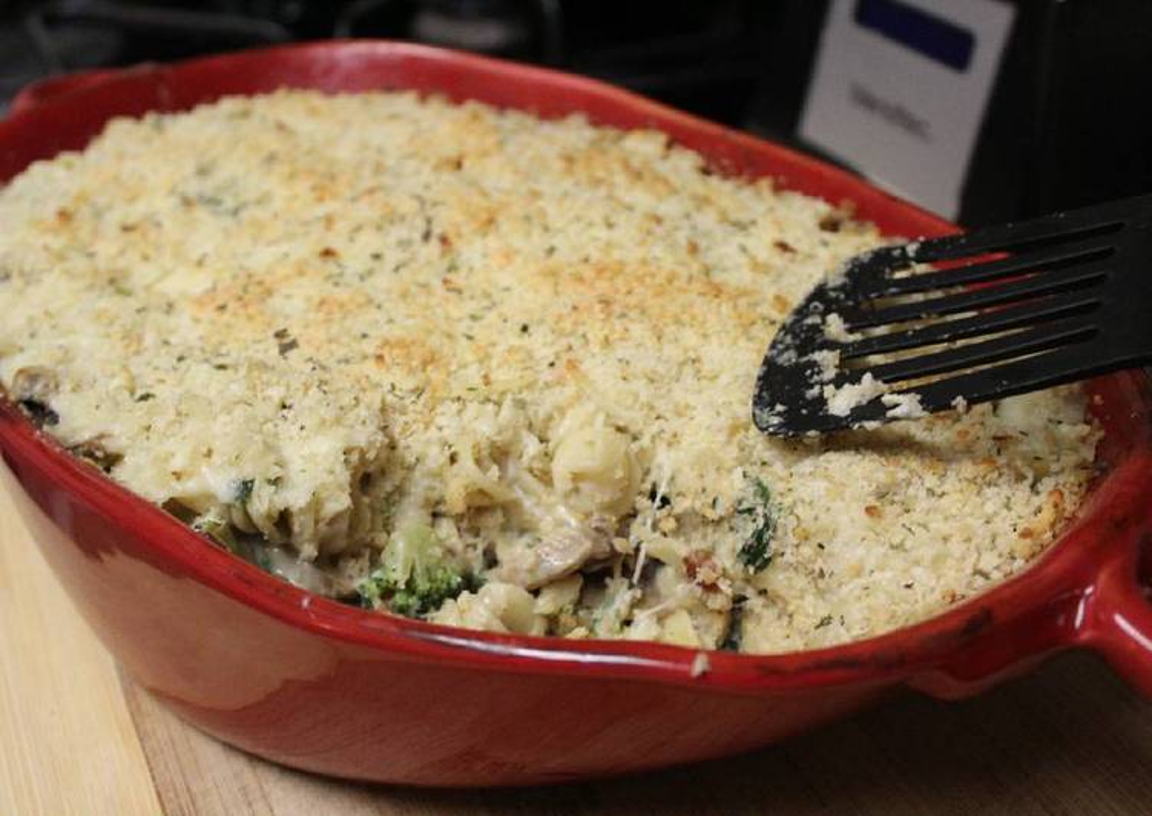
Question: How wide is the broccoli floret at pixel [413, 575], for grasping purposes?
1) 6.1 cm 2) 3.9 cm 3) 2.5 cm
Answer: 3

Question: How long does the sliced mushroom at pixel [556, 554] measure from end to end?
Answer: 3.2 cm.

